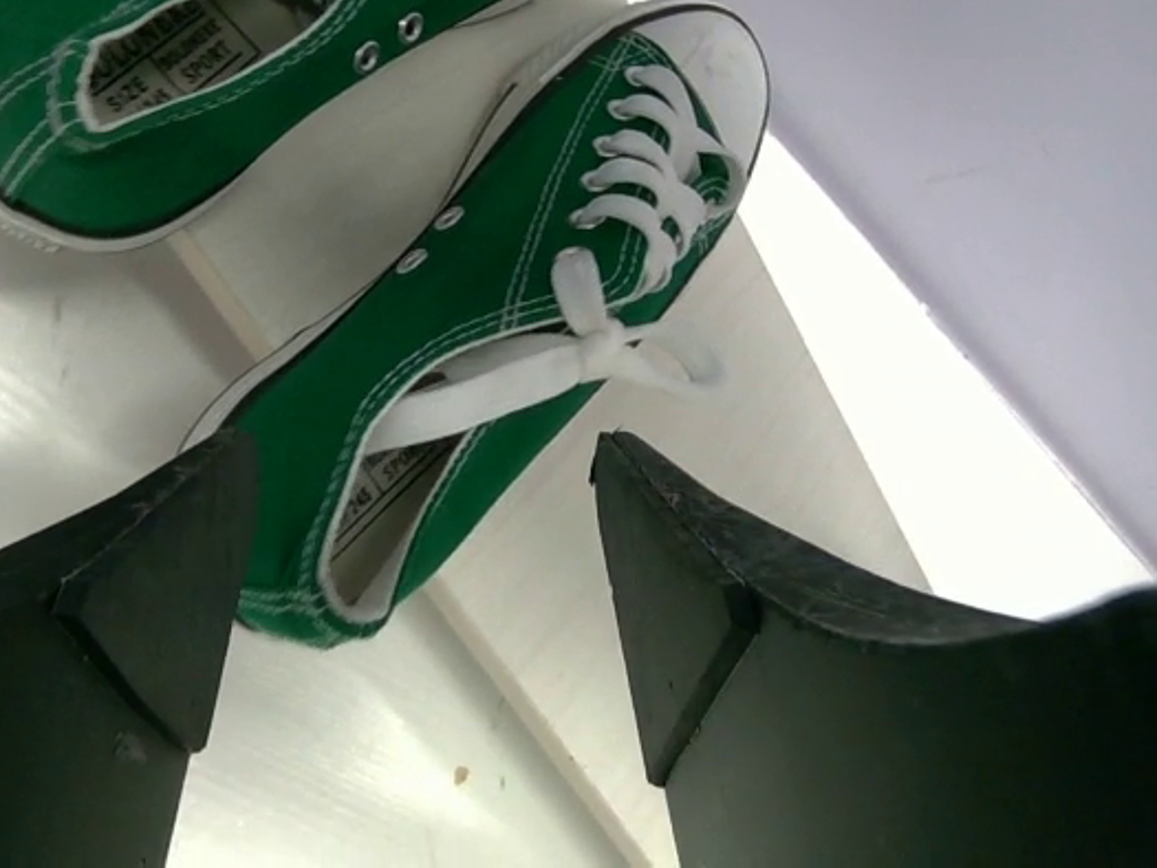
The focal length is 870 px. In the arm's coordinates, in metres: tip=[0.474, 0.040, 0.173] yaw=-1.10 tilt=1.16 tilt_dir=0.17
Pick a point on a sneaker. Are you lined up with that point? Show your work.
Sneaker: at (395, 417)
Spot straight below the gripper: (318, 456)
Offset right in the image ~ 0.016 m
Offset up in the image ~ 0.009 m
Image right, in the arm's axes = (cos(yaw), sin(yaw)) = (cos(-1.10), sin(-1.10)) = (0.454, -0.891)
Image up, in the arm's axes = (-sin(yaw), cos(yaw)) = (0.891, 0.454)
Move = offset right * image right + offset up * image up = 0.016 * (0.454, -0.891) + 0.009 * (0.891, 0.454) = (0.015, -0.010) m
Target = tip + move = (0.474, 0.040) + (0.015, -0.010) = (0.489, 0.030) m
Distance to move = sqrt(0.015**2 + (-0.010)**2) = 0.018 m
Lined up (within 0.02 m)? 0.018 < 0.02, so yes
